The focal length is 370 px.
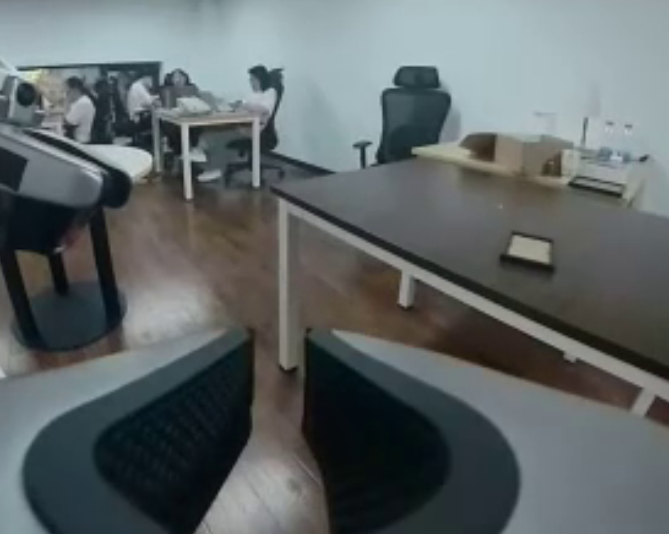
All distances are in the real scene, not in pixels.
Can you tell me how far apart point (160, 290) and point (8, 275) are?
2.170ft

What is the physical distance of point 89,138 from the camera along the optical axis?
2.862 m

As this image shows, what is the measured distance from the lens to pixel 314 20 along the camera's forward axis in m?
2.688

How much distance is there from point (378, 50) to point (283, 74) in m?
1.201

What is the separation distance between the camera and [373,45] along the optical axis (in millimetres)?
2381

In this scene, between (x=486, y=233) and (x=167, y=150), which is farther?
(x=167, y=150)

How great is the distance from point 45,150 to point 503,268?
0.670 m

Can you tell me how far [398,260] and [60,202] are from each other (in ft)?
2.016

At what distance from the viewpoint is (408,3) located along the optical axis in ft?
6.758

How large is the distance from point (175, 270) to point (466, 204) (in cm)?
138.3

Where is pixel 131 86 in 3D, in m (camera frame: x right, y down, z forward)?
(-2.363, -2.002, 3.543)

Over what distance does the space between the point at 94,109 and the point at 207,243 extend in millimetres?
2124

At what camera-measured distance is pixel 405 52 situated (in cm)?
223.3

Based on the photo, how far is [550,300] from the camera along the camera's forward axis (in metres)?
0.561

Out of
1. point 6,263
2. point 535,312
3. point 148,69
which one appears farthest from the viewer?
point 148,69

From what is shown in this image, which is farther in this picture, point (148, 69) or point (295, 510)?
point (148, 69)

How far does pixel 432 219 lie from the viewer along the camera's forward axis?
33.31 inches

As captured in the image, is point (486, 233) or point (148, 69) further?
point (148, 69)

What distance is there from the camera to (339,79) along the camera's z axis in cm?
272.8

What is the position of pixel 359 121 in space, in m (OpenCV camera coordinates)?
(0.209, -1.121, 2.741)

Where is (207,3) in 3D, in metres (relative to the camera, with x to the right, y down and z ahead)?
(-1.602, -3.306, 3.745)

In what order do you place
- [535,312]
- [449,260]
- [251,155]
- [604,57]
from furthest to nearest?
[251,155] → [604,57] → [449,260] → [535,312]

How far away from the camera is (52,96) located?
2.769 m
